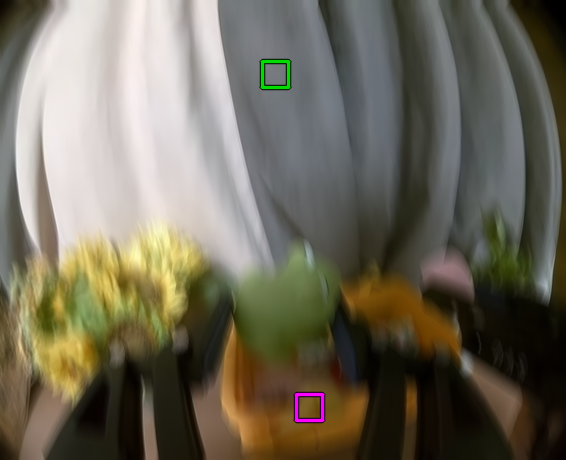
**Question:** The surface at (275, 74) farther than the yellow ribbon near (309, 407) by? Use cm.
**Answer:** 9.4 centimeters

